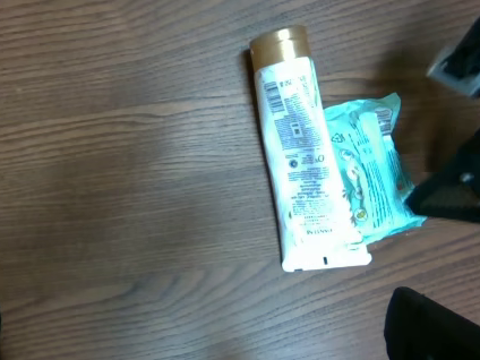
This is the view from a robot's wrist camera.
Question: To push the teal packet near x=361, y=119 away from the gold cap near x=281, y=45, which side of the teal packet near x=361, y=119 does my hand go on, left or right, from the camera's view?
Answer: left

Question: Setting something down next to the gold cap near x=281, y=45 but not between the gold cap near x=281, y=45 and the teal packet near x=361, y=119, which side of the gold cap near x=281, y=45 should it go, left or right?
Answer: left

